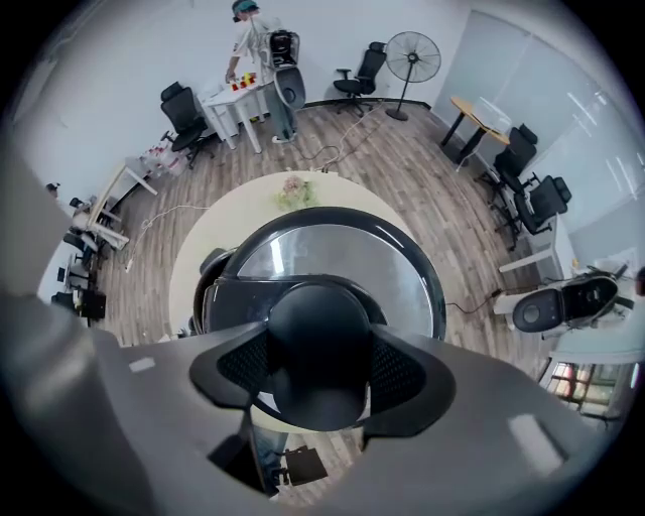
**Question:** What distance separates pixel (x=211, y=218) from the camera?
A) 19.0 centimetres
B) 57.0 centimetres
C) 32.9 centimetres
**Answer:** B

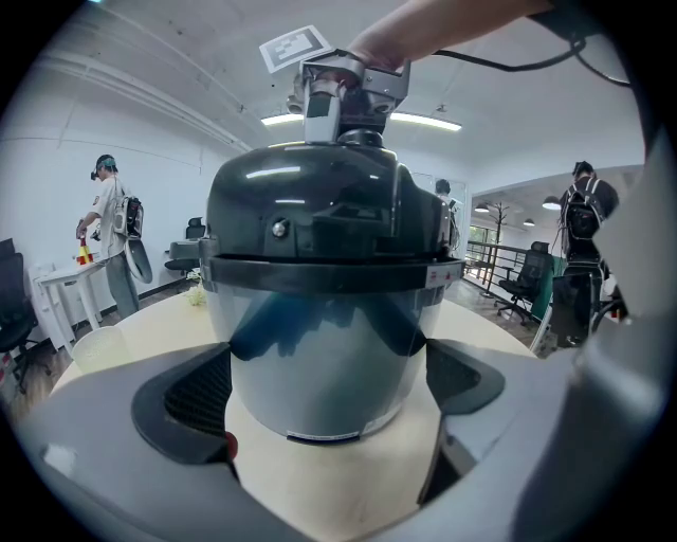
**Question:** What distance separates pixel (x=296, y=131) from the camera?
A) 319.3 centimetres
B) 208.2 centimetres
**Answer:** A

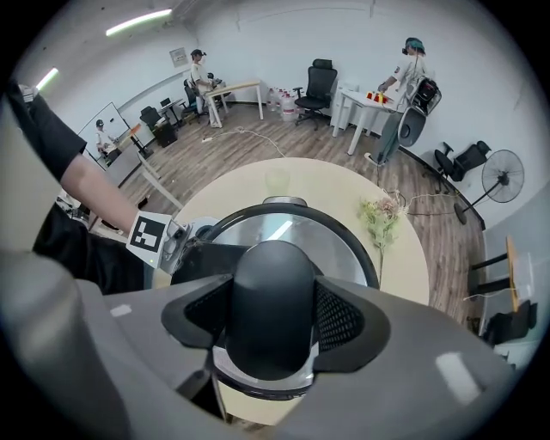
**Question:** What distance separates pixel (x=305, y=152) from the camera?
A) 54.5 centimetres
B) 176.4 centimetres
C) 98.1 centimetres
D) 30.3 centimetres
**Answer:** B

